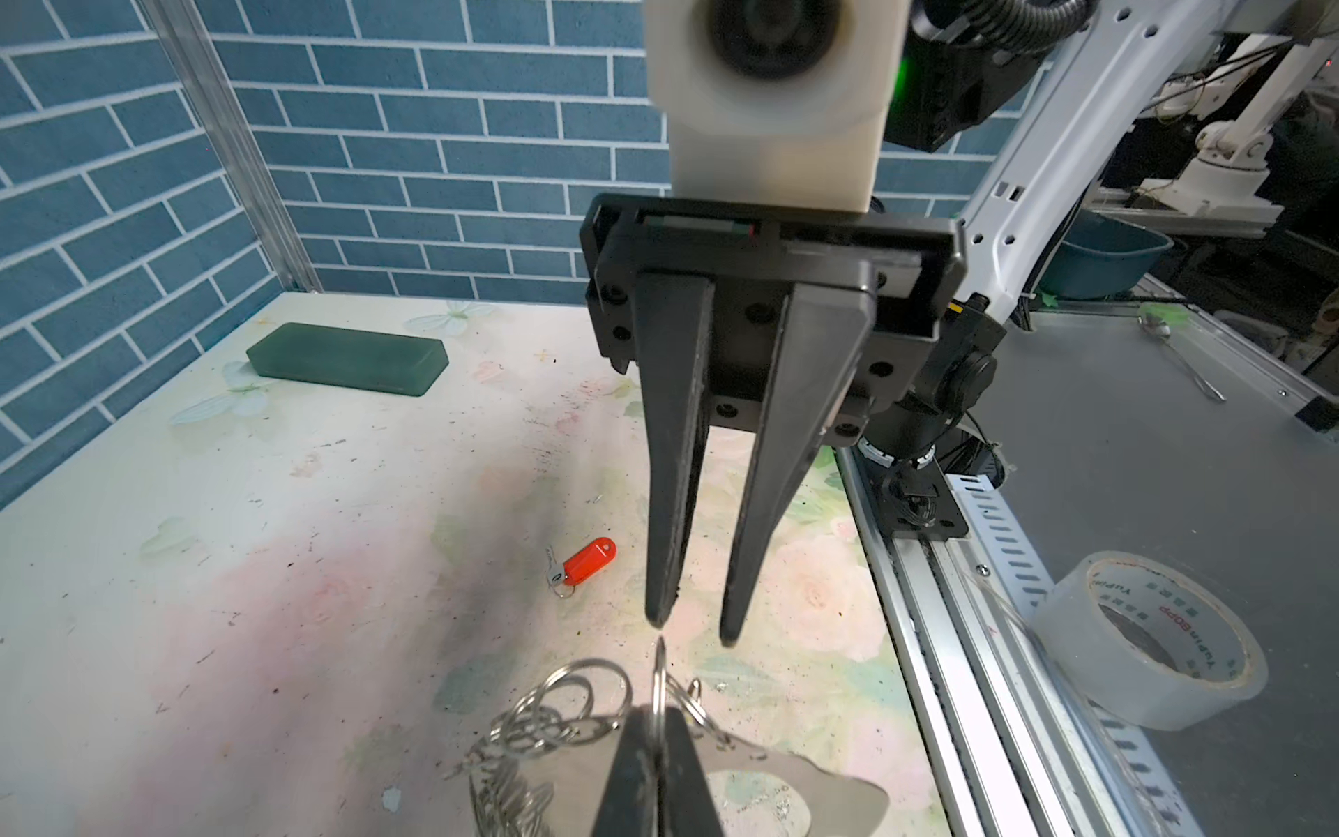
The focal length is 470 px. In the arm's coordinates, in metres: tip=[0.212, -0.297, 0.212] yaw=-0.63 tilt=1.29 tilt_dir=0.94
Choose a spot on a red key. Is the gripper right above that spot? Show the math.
Red key: at (597, 553)
Where the gripper would land: below the picture
Error right in the picture: about -0.034 m
Error up in the picture: about 0.184 m
Picture right, in the arm's axes = (cos(yaw), sin(yaw)) = (cos(-0.63), sin(-0.63)) = (0.808, -0.589)
Picture up, in the arm's axes = (-sin(yaw), cos(yaw)) = (0.589, 0.808)
Move = error right * picture right + error up * picture up = -0.034 * (0.808, -0.589) + 0.184 * (0.589, 0.808) = (0.081, 0.169) m
Goal = tip + move = (0.212, -0.297) + (0.081, 0.169) = (0.293, -0.128) m
Length of the move = sqrt(0.081^2 + 0.169^2) = 0.187 m
Lined up (within 0.02 m)? 0.187 >= 0.02, so no
